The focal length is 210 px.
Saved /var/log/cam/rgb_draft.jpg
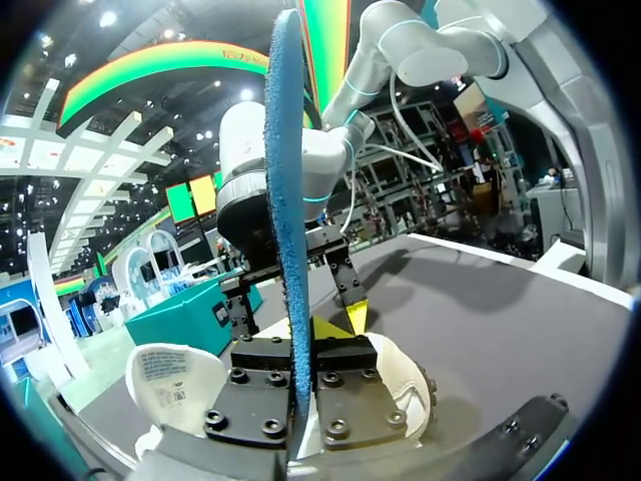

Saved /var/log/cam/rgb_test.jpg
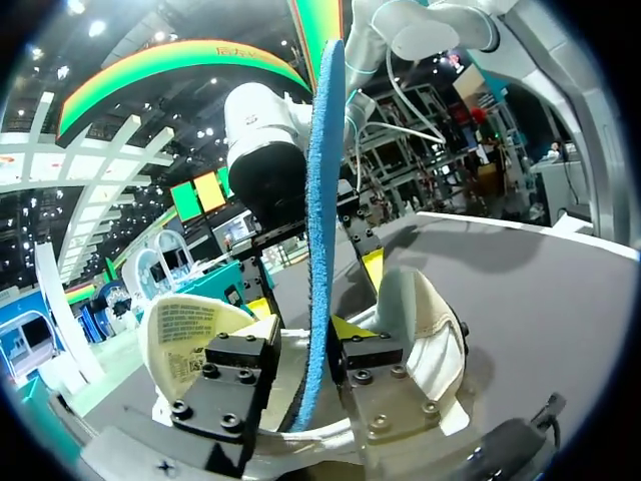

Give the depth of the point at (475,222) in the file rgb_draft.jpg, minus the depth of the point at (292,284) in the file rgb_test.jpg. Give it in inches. 60.6 inches
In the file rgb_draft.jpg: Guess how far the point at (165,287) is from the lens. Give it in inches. Approximately 180.9 inches
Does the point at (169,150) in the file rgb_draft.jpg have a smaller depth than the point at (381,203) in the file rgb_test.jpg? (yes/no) No
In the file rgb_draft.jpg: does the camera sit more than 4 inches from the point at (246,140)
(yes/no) Yes
